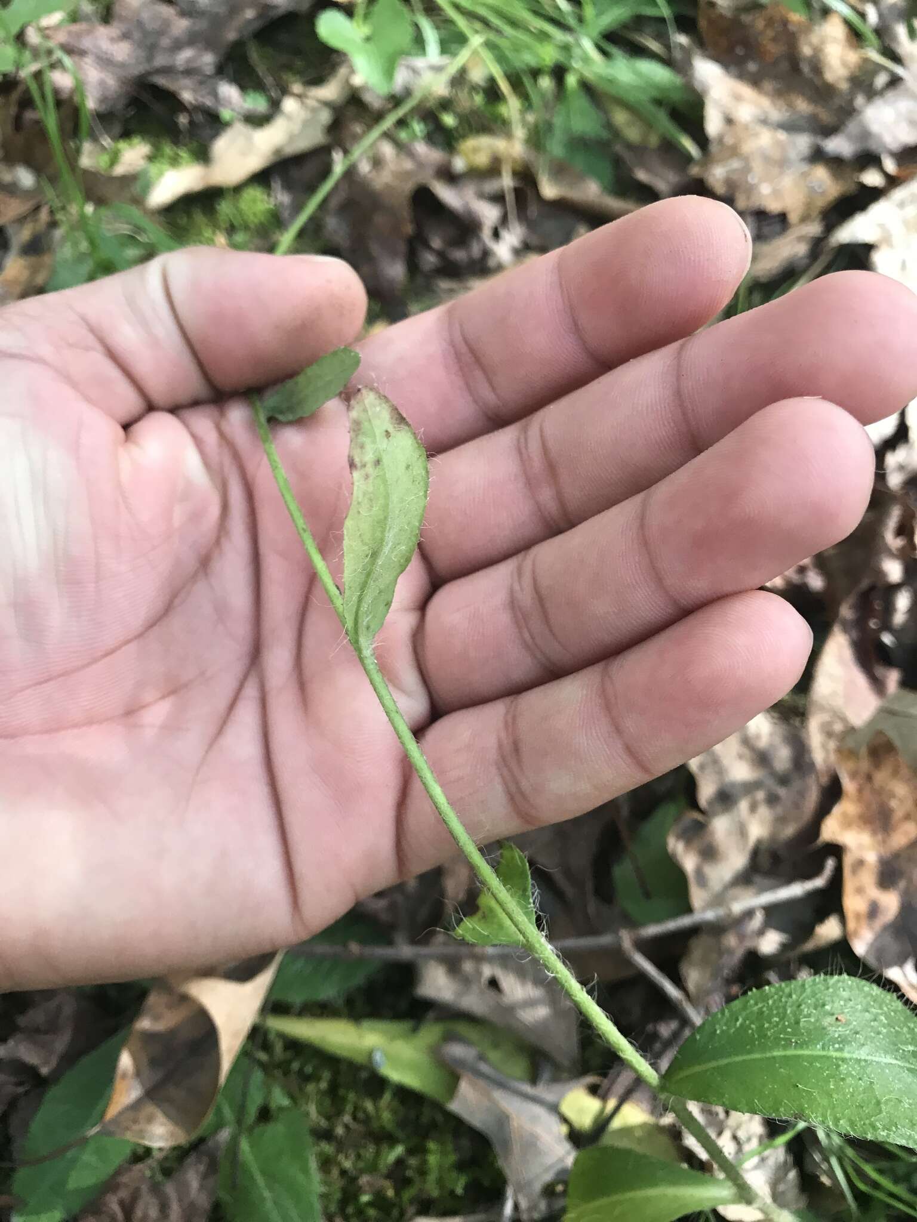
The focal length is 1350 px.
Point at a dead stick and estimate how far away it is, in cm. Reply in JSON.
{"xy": [574, 943], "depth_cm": 22.4}
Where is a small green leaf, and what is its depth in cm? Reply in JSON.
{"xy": [380, 512], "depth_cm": 17.6}
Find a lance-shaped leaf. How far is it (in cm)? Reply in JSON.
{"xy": [408, 1048], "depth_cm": 22.5}
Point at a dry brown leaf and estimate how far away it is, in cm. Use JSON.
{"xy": [257, 143], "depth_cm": 27.5}
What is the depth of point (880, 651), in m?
0.237
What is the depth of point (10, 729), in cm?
20.2
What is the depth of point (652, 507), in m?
0.188
